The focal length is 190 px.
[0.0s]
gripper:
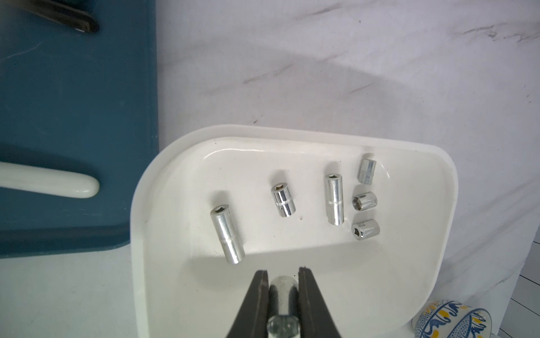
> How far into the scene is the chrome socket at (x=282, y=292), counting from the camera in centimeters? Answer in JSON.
{"value_cm": 7.6}
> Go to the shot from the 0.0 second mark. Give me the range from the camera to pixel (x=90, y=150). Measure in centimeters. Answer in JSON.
{"value_cm": 13.1}
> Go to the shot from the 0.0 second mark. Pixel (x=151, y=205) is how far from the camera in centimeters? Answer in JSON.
{"value_cm": 9.8}
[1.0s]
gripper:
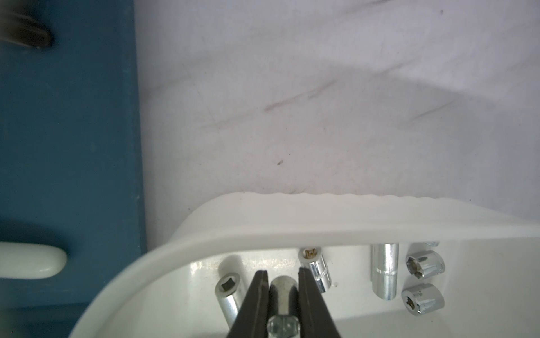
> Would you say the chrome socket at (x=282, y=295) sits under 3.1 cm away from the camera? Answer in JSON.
{"value": false}
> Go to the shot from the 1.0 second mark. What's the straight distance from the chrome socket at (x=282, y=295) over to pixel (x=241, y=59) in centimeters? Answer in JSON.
{"value_cm": 10.3}
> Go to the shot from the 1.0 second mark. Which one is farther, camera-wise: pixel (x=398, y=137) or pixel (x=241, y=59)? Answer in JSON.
{"value": "pixel (x=398, y=137)"}
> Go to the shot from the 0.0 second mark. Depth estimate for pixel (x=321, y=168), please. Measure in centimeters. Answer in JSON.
{"value_cm": 18.8}
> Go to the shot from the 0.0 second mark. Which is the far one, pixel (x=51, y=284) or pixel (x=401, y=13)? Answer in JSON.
{"value": "pixel (x=401, y=13)"}
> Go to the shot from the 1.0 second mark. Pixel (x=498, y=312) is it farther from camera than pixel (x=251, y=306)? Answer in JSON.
{"value": true}
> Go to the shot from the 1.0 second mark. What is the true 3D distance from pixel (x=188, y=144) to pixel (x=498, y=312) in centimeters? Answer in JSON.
{"value_cm": 23.7}
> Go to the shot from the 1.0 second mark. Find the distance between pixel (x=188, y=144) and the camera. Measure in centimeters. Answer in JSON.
{"value_cm": 10.1}
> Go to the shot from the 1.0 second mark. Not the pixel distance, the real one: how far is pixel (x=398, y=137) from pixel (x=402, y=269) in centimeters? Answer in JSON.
{"value_cm": 10.4}
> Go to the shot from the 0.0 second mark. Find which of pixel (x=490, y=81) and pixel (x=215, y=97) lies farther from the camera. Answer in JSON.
{"value": "pixel (x=490, y=81)"}
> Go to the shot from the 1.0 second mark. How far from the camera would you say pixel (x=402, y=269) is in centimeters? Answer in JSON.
{"value_cm": 15.5}
